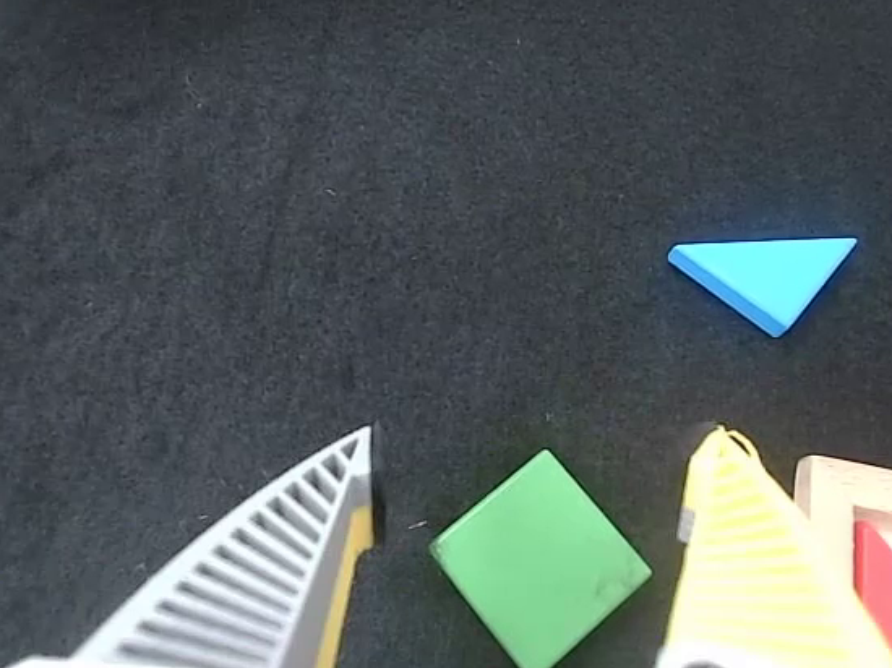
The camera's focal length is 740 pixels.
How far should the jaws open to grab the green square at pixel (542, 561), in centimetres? 3.6
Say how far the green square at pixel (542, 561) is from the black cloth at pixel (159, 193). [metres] 0.141
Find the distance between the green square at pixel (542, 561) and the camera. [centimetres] 16.1
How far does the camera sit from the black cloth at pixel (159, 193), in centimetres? 20.7
